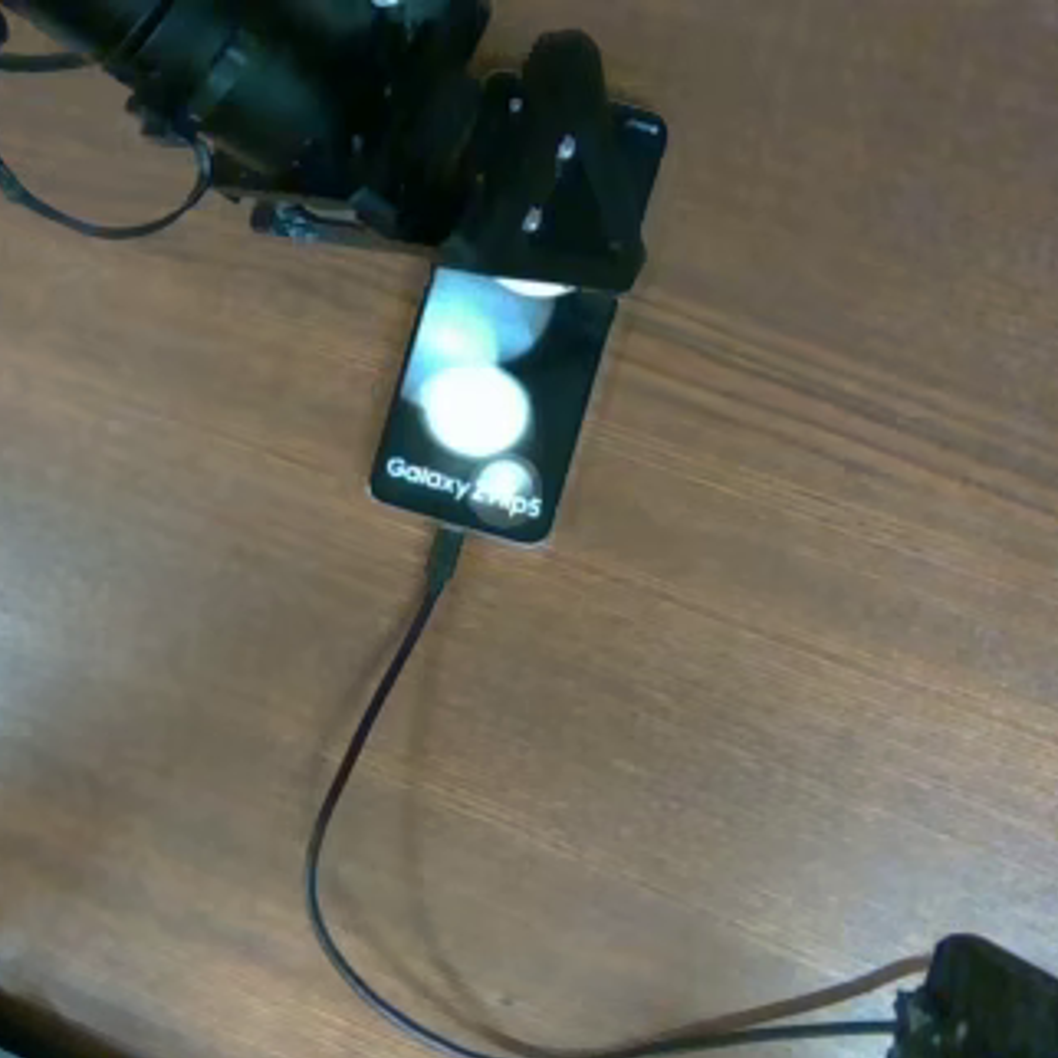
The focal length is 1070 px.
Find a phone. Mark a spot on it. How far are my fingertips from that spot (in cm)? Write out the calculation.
Where the fingertips would meet: at (412, 980), depth ≈ 9.5 cm
Phone: at (507, 346), depth ≈ 40.6 cm
Ahead = object depth − fingertip depth = 40.6 − 9.5 = 31.1 cm
Right of the fingertips ≈ 3.6 cm
Down from the fingertips ≈ -12.7 cm
Total distance = √(ahead² + right² + down²) = √(31.1² + 3.6² + (-12.7)²) = 33.8 cm
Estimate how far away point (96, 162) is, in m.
0.442
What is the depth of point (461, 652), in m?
0.410
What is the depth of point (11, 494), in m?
0.444
